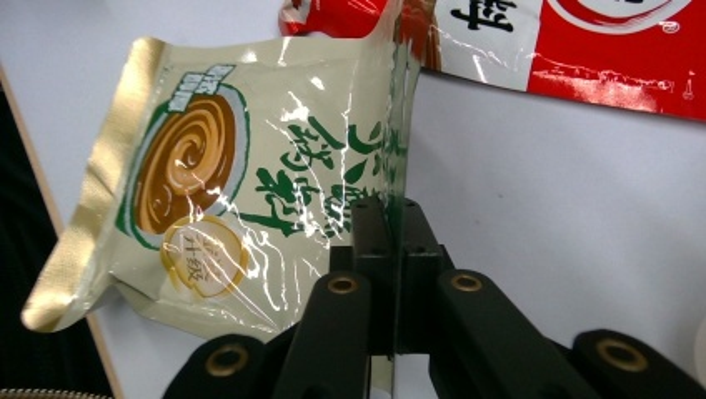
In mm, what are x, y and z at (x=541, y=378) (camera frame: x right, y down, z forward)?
(25, 24, 47)

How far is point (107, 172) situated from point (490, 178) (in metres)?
0.145

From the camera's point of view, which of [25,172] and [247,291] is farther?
[25,172]

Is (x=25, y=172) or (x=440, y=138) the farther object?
(x=25, y=172)

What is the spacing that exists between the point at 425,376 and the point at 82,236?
0.423 ft

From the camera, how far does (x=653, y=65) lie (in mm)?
139

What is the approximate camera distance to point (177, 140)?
0.435 ft

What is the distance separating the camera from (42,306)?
0.409 ft

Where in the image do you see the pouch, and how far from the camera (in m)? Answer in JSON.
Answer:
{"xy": [217, 183], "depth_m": 0.126}

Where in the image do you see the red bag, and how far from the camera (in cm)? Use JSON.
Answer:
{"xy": [566, 50], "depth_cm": 14.6}

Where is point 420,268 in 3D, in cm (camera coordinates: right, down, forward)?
(1.4, 1.4, 7.5)

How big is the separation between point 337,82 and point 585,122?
0.100m

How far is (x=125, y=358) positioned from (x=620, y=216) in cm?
18.4

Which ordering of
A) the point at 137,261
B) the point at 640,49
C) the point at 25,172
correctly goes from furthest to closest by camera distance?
the point at 25,172 → the point at 640,49 → the point at 137,261

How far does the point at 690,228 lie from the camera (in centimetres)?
12.2

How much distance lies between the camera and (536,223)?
0.422 ft

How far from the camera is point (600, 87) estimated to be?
0.458ft

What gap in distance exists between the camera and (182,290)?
0.401 ft

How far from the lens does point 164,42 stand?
0.164 metres
